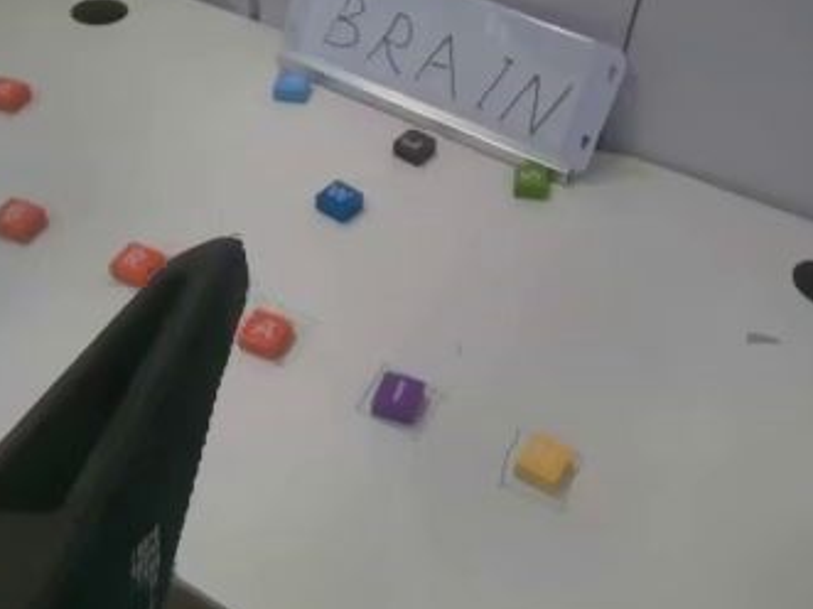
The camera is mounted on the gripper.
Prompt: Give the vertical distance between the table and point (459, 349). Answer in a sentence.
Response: Its height is 0 millimetres.

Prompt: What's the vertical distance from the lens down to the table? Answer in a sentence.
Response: The camera is at 477 millimetres.

